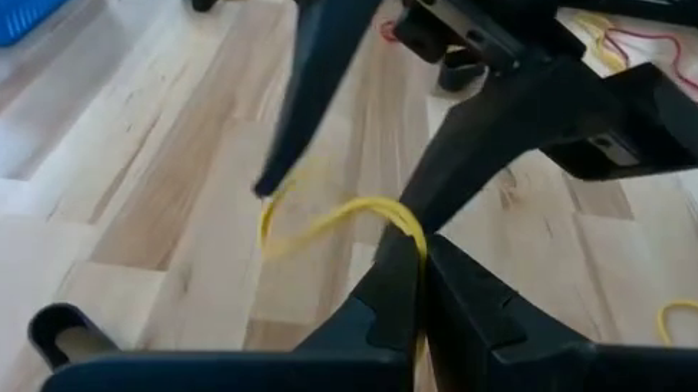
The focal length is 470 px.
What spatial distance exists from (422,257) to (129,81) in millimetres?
300

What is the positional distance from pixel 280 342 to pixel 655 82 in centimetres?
17.6

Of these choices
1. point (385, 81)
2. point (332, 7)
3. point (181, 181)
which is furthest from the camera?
point (385, 81)

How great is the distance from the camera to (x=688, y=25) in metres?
0.48

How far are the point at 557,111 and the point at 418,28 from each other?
6.1cm

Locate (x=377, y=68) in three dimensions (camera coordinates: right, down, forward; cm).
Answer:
(2.3, -10.2, 36.5)

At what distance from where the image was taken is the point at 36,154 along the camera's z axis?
27.4cm

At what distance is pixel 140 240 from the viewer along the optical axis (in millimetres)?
242

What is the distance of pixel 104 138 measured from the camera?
0.942 ft

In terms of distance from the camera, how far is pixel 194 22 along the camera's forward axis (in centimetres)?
38.5

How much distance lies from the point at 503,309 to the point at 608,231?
0.24 meters

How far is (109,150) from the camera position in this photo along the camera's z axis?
28.1cm

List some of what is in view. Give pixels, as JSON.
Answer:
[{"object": "yellow rubber band", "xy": [335, 216]}]

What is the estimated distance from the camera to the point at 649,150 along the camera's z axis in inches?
5.78

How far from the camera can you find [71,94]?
31.1 centimetres

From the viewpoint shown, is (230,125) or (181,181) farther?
(230,125)

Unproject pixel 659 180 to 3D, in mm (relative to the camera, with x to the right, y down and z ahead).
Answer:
(216, -11, 308)

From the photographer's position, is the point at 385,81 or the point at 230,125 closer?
the point at 230,125
